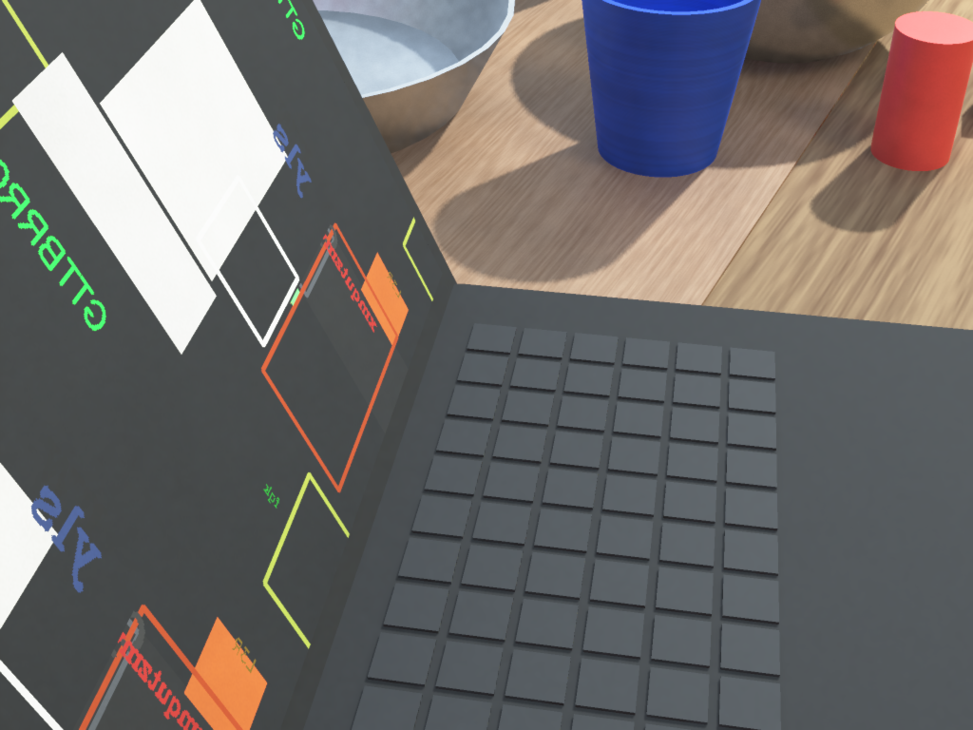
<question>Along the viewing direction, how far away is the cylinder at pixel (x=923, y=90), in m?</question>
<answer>0.579 m.</answer>
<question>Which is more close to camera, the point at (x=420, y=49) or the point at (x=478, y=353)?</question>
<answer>The point at (x=478, y=353).</answer>
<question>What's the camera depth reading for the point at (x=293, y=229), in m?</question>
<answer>0.394 m.</answer>
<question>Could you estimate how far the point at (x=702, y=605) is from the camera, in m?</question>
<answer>0.370 m.</answer>
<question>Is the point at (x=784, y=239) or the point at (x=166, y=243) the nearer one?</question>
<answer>The point at (x=166, y=243).</answer>
